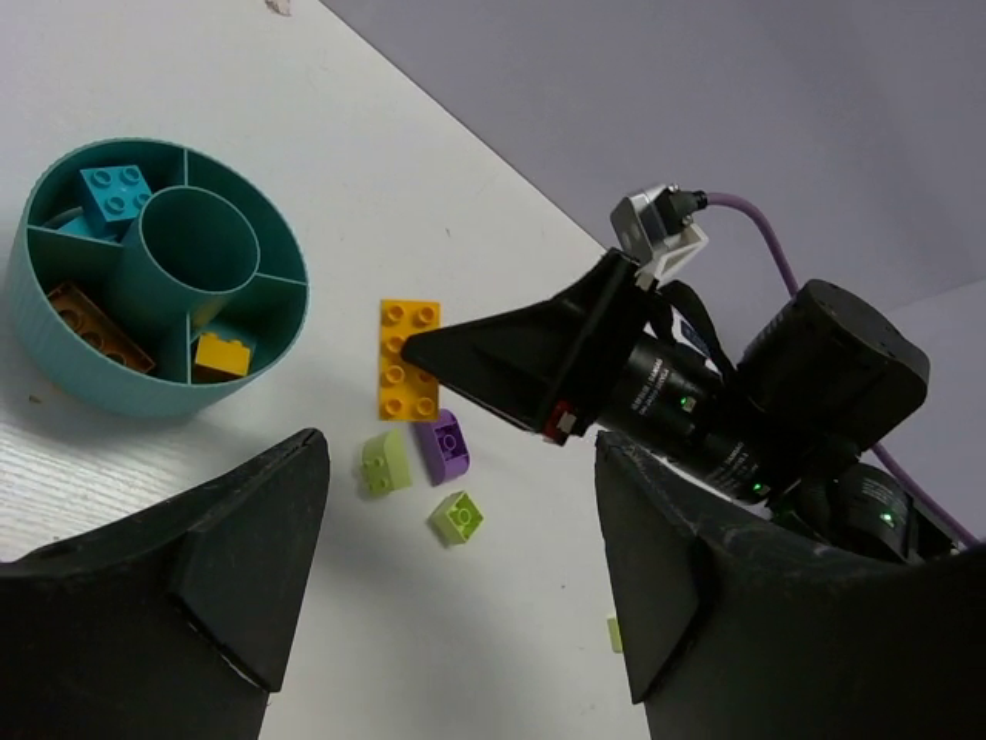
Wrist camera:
Input: In 'the purple brick seen at x=449, y=447 is ___ the camera than the long orange brick seen at x=395, y=392', which phrase, closer to or farther from, would make the sentence wrong?
(A) closer to
(B) farther from
Output: A
Input: Which half of the picture (right or left) would you mask so that the cyan brick seen at x=116, y=188 disappears?
(A) right
(B) left
Output: B
Input: If the robot grabbed the cyan brick seen at x=116, y=188 when it meant to grab the long orange brick seen at x=395, y=392, did it err to the left or right?
(A) left
(B) right
Output: A
